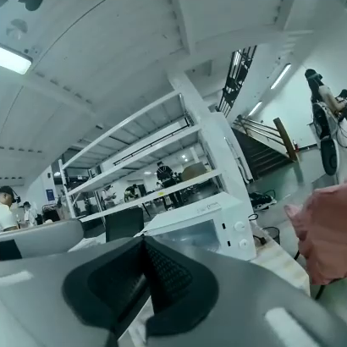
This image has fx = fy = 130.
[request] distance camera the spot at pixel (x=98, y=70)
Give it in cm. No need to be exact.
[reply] 134 cm
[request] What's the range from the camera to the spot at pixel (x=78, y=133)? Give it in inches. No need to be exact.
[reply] 82 in
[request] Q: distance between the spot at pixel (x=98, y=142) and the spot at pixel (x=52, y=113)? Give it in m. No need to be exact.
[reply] 1.35 m
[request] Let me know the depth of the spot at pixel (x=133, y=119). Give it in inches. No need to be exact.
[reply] 49 in
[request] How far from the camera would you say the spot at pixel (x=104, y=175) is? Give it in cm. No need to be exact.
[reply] 131 cm
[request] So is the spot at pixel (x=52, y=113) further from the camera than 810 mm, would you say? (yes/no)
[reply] yes
